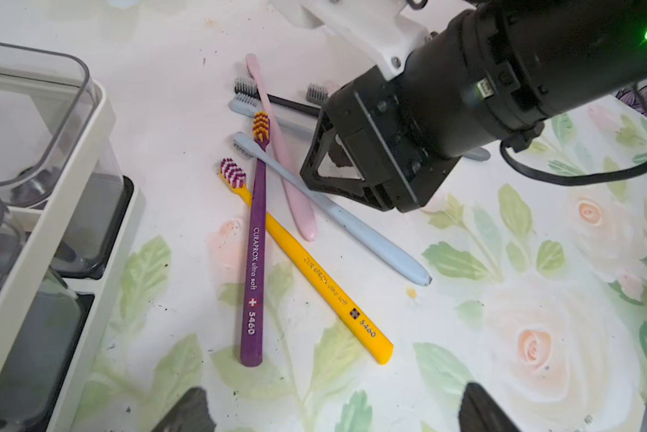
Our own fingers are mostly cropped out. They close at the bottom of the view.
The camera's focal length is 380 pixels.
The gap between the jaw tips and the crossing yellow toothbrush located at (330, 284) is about 17.2 centimetres.
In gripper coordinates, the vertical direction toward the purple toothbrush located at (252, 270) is down.
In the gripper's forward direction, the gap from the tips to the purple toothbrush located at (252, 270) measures 14.6 centimetres.
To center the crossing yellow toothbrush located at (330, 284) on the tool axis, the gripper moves 0.6 centimetres to the left and 8.6 centimetres down.
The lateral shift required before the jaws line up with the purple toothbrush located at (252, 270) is 5.7 centimetres to the left.
